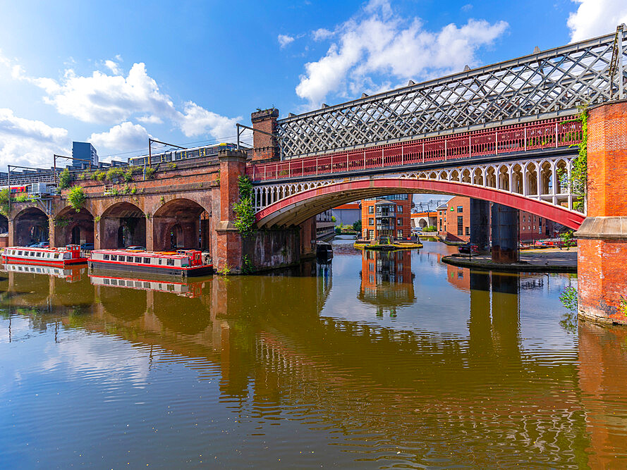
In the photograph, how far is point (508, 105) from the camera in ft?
78.6

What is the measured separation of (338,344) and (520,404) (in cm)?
541

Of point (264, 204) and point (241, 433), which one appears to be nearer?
point (241, 433)

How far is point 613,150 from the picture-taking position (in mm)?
12087

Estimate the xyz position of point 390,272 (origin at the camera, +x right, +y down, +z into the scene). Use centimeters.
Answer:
(628, 303, 2842)

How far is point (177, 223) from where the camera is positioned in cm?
3665

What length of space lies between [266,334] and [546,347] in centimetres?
905

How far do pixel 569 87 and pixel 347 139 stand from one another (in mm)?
16610

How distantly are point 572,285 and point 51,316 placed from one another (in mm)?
27302

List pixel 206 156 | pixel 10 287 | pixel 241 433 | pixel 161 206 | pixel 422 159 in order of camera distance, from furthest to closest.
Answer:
1. pixel 206 156
2. pixel 161 206
3. pixel 10 287
4. pixel 422 159
5. pixel 241 433

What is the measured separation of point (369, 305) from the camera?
17249 millimetres

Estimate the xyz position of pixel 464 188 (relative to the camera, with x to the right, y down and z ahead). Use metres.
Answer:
(7.49, -2.31, 17.19)

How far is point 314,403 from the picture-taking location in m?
7.58

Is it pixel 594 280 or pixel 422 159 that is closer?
pixel 594 280

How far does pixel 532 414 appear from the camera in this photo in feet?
22.6

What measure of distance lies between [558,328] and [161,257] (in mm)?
25265

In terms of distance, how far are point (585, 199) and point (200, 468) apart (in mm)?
15524

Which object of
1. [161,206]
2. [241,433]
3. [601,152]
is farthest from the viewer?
[161,206]

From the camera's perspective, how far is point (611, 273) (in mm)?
11938

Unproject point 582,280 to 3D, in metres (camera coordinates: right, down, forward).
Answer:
(10.27, 1.72, 13.08)

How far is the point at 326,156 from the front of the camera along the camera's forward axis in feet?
76.8

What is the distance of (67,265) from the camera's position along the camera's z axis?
33.5 meters

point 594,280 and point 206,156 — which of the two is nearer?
point 594,280
